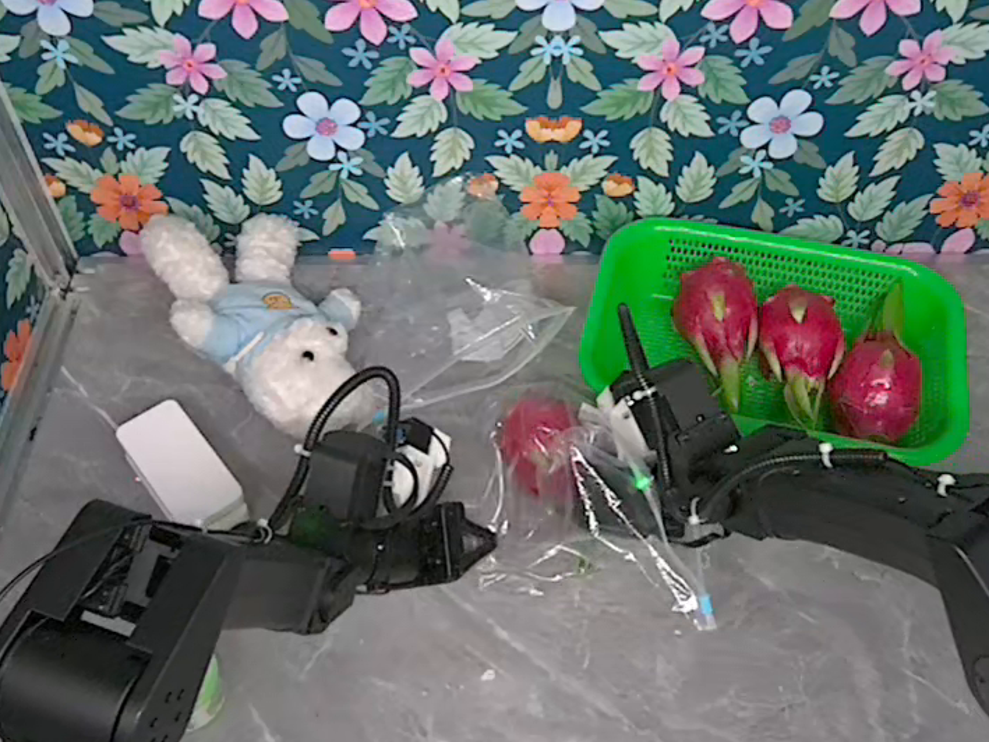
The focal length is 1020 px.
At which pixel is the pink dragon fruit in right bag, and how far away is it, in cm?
(802, 331), 103.9 cm
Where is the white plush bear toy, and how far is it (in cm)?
(250, 311), 105.4 cm
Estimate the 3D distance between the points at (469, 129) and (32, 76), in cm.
45.8
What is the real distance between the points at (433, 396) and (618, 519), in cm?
25.4
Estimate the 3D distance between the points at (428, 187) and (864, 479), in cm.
68.3
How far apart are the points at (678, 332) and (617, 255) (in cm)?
10.7
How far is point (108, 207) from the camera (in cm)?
119.4
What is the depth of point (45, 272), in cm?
123.3
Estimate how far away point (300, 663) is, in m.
0.91
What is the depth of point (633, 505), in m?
0.85
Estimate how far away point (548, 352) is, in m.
1.02
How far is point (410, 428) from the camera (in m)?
0.91
